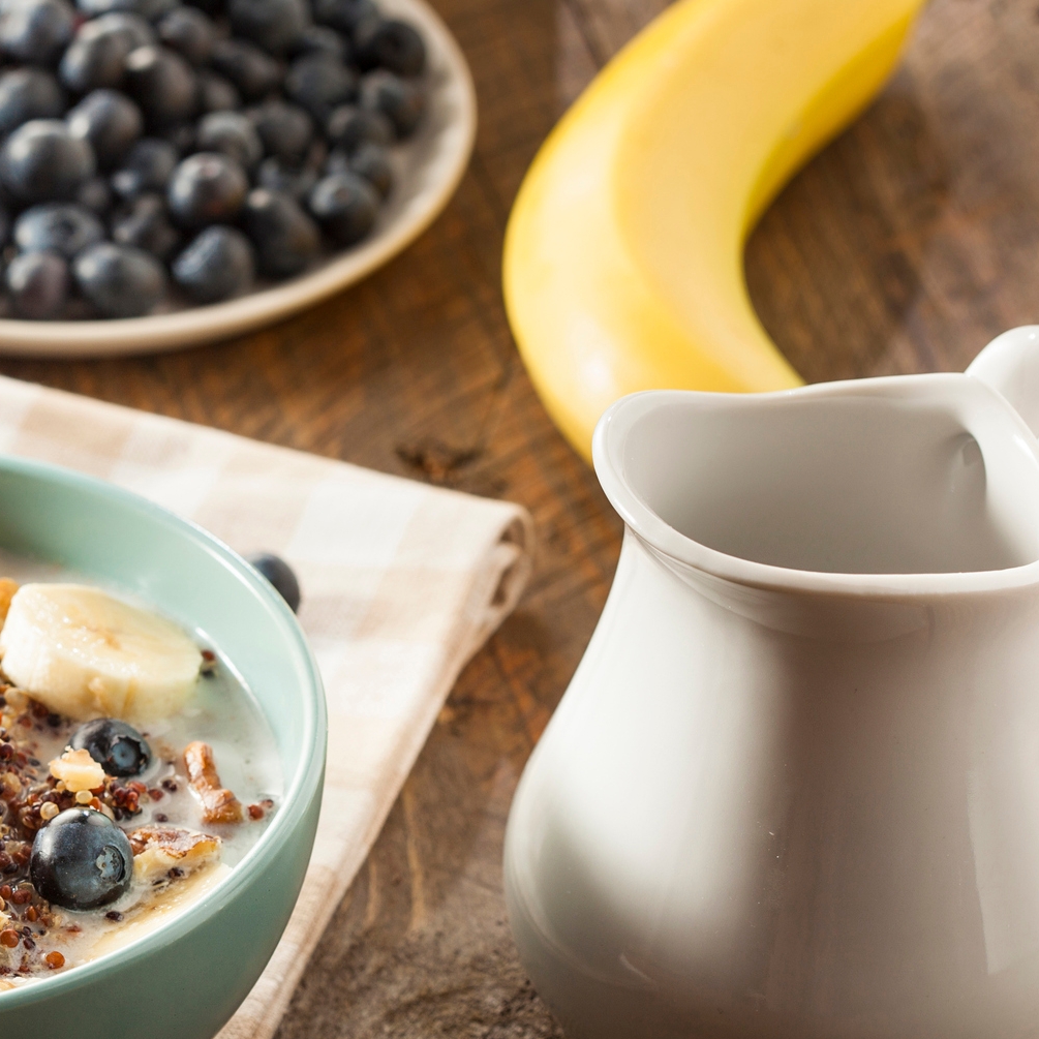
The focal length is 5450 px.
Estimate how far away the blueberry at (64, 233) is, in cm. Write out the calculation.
Opposite edges: (14, 224), (105, 237)
Actual span ~ 1.9 cm
Span in the image = sqrt((105 - 14)**2 + (237 - 224)**2) = 92 px
Distance = focal length * actual span / span in the image = 5450 * 1.9 / 92 = 112.6 cm
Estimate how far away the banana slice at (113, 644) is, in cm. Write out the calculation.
Opposite edges: (4, 625), (193, 689)
Actual span ~ 3.4 cm
Span in the image = sqrt((193 - 4)**2 + (689 - 625)**2) = 200 px
Distance = focal length * actual span / span in the image = 5450 * 3.4 / 200 = 92.7 cm
